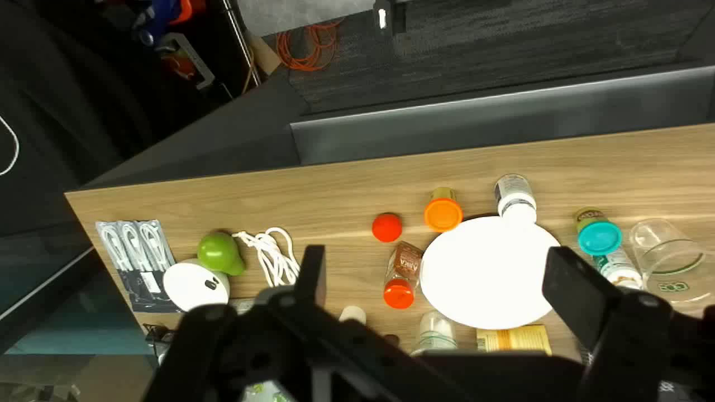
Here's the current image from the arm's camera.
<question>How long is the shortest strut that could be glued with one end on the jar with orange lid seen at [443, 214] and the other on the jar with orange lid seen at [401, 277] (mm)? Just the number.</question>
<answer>69</answer>
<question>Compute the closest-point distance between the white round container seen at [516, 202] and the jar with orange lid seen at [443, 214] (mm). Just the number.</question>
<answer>46</answer>
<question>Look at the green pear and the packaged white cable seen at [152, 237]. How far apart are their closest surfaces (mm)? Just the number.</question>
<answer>110</answer>
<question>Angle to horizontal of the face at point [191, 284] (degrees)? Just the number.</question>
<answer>3</answer>
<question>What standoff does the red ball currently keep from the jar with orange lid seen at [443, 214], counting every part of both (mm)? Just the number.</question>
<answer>45</answer>
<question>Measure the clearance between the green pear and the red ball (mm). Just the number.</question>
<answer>252</answer>
